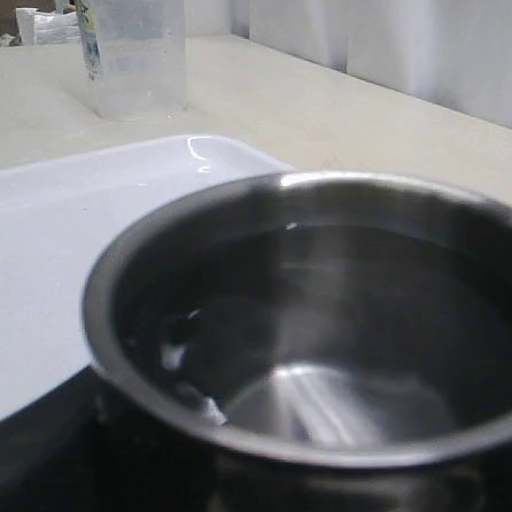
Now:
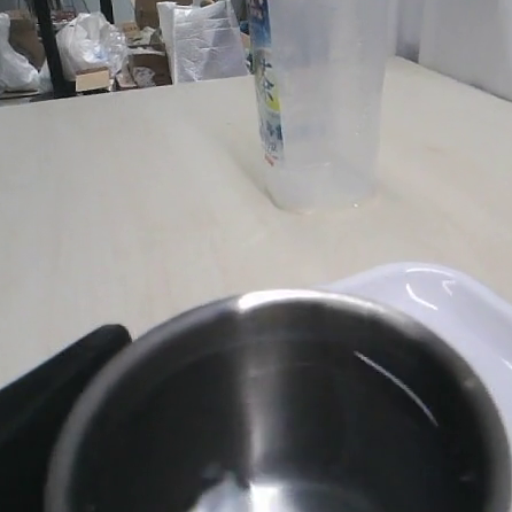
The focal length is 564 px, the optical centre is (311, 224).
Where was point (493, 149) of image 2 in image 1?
[291, 90]
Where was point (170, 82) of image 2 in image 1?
hidden
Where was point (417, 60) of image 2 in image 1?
[248, 37]
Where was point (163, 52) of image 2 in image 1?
hidden
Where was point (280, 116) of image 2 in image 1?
[96, 37]
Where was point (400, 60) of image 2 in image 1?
[233, 36]
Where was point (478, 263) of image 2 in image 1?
[255, 146]
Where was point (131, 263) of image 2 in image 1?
out of view
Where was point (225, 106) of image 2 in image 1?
[65, 59]
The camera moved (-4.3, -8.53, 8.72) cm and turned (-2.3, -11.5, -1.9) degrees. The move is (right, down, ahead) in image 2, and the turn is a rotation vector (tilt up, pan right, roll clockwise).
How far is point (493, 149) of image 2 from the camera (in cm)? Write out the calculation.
Match in image 1: (291, 90)
Lens distortion: small
With the camera's turn undone = (291, 90) rotated by (2.3, 11.5, 1.9) degrees = (410, 65)
Parallax in y = 65 - 149 = -84 px
Pixels from centre = 65 - 224 = -159 px
Depth = (focal length · move down - pixels from centre · move ahead) / parallax = (564 · (-8.53) - (-159) · 8.72) / (-84) = (-4810.92 - (-1386.48)) / (-84) = -3424.44 / (-84) = 40.8 cm
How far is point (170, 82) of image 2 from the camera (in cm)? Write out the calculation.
Match in image 1: hidden, so can't triangulate
Depth by eye ≈ 292.2 cm
